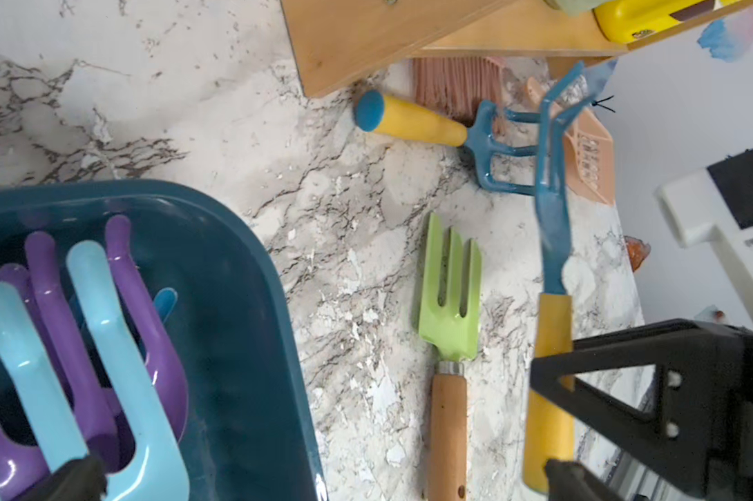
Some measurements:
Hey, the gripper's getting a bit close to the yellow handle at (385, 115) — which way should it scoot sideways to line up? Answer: right
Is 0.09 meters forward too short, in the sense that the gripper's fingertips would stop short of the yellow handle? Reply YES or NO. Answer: YES
